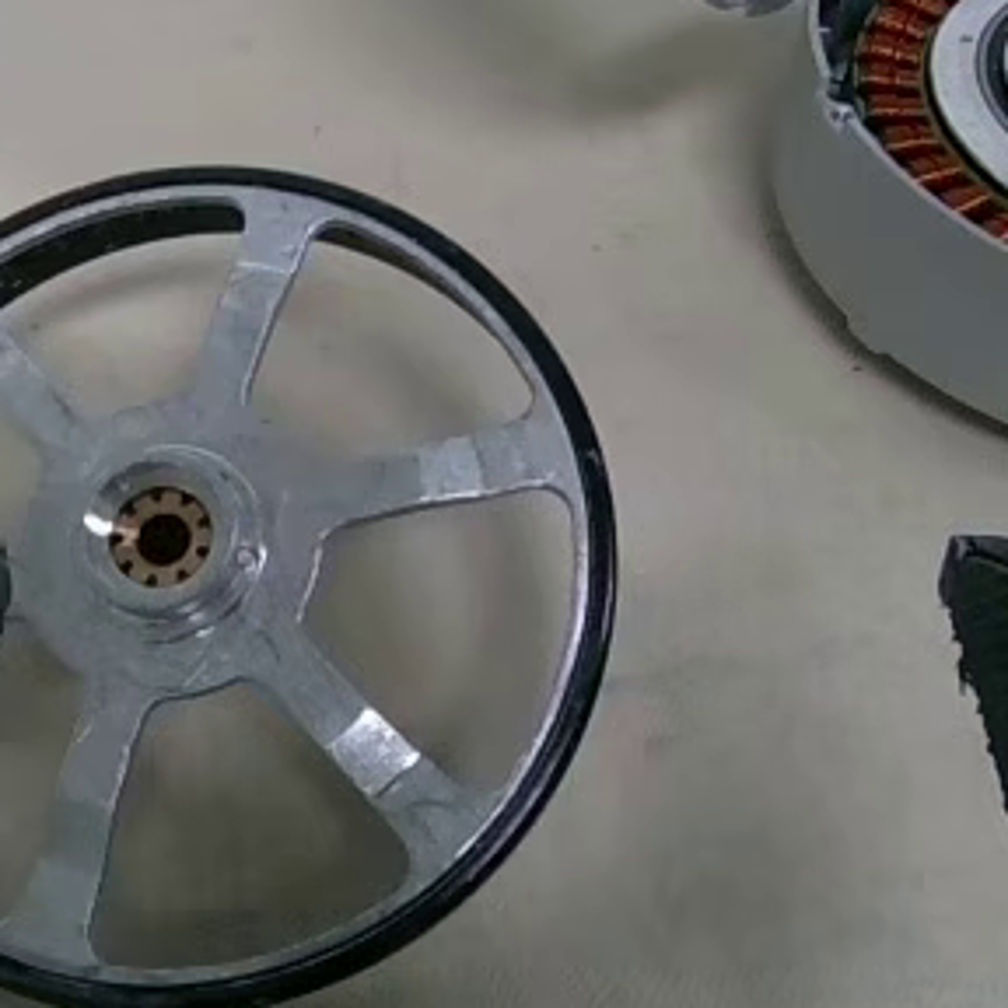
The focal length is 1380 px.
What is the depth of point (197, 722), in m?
0.146
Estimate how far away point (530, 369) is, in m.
0.133
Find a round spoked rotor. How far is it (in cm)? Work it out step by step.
Position in the image: (166, 558)
Edge pixels: (29, 215), (404, 943)
Size in pixels = √((404 - 29)² + (943 - 215)²) = 819 px
Physical size ≈ 8.2 cm
Distance from the camera = focal length · physical size / size in pixels = 1380 · 8.2 / 819 = 13.8 cm
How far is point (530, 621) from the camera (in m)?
0.150
